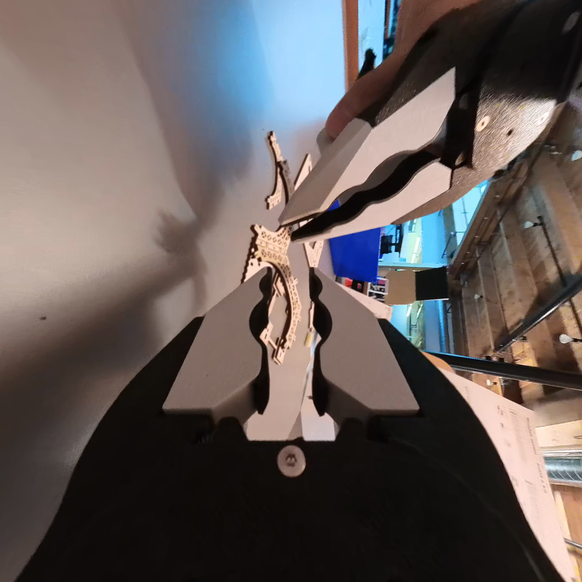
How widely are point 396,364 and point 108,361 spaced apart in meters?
0.12

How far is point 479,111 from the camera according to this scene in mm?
118

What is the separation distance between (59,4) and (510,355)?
252.59 inches

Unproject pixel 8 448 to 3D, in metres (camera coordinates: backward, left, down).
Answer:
(-0.078, 0.090, 0.050)

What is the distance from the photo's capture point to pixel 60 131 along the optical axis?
8.3 cm

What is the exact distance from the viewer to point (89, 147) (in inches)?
3.59

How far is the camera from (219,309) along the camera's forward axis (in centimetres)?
9.7

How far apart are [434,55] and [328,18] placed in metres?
0.43

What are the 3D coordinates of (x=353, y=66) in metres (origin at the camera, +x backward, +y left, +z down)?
(-0.552, -0.142, -0.508)

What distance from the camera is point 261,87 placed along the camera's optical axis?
0.21 m

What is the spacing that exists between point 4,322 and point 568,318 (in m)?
5.26

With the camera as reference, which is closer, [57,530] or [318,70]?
[57,530]

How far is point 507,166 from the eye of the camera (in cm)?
434.0

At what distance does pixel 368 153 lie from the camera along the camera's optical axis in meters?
0.12

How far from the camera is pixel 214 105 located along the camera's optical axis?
0.504 feet

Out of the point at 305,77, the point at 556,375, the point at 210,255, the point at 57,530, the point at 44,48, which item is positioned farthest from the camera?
the point at 556,375

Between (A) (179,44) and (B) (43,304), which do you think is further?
(A) (179,44)

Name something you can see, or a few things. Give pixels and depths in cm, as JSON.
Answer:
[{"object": "arch", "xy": [271, 245], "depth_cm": 14.4}, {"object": "blue bin", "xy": [356, 252], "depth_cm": 51.5}]
